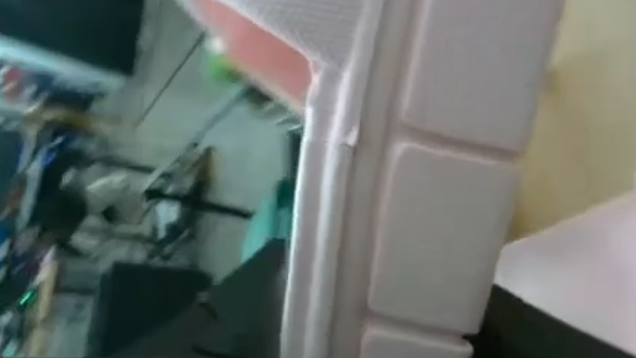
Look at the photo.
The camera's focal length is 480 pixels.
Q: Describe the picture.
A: A pale pink object with a segmented side fills the middle of a tilted close-up, with a blurry, cluttered room behind it on the left and a light tan surface on the right.
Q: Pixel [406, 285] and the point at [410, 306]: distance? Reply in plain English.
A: About 0.3 centimeters apart.
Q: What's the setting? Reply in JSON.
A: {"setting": "cluttered indoor room"}
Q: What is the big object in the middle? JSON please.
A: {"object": "pale pink item with a ridged, block-patterned side, possibly a slide sandal"}
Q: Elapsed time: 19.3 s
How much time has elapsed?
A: 19.3 seconds have elapsed.
